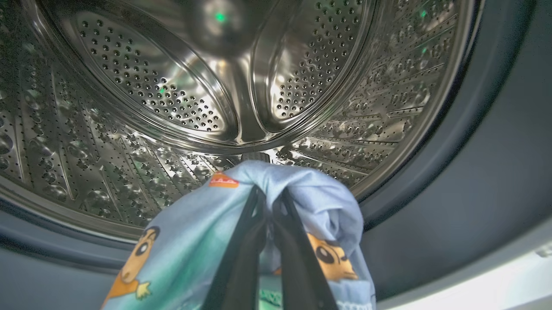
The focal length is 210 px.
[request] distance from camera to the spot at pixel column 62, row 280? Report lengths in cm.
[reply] approximately 14.8 cm
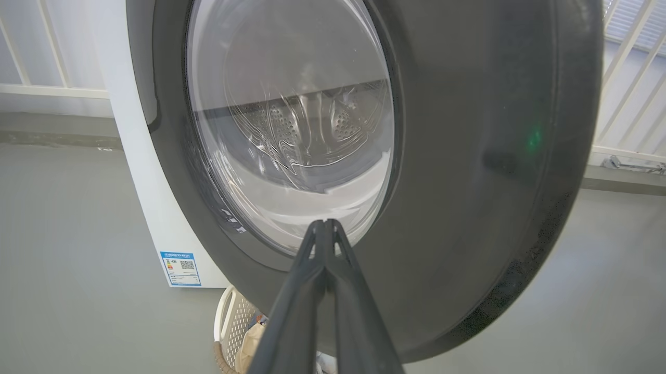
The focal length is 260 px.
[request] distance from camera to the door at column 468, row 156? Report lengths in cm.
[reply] approximately 12.8 cm
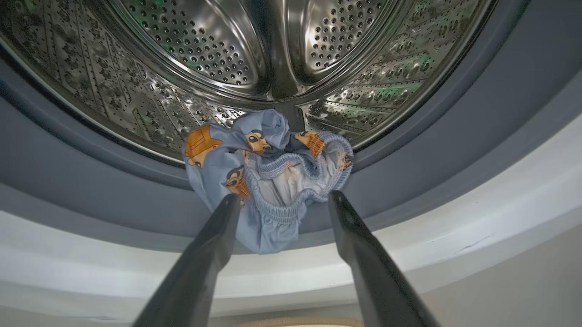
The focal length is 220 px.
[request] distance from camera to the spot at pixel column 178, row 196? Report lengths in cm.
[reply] approximately 18.2 cm
